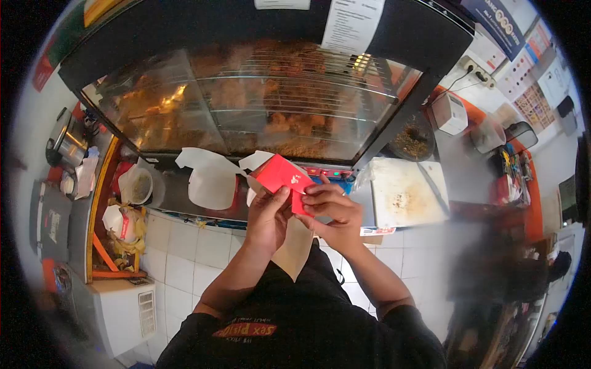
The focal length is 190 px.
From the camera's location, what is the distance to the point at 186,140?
1.936 ft

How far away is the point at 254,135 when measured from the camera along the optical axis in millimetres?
628

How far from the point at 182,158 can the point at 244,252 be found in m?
0.443

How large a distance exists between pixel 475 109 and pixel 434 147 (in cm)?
55.3

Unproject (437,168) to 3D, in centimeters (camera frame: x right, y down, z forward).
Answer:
(71.0, -6.1, 79.7)

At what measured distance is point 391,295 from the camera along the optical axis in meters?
0.312

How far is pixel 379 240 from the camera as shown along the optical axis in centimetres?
120.7

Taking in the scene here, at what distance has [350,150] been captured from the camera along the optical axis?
0.605 meters

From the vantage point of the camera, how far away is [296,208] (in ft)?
1.020

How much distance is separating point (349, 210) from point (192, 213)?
895 mm

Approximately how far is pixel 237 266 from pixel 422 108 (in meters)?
1.108

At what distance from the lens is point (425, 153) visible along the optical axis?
2.425 feet

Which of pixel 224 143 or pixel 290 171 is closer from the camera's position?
pixel 290 171

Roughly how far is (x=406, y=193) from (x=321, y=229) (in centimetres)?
59.7

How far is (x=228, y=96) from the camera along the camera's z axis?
1.405 feet

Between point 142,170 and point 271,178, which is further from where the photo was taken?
point 142,170

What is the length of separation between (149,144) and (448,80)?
158.1 centimetres

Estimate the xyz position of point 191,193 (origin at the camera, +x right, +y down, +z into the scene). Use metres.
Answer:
(-0.386, 0.049, 0.595)

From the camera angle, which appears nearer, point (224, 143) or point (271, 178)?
point (271, 178)

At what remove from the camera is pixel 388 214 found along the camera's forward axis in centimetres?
68.3

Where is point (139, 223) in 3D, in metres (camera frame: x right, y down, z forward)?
(-1.286, 0.346, 1.072)
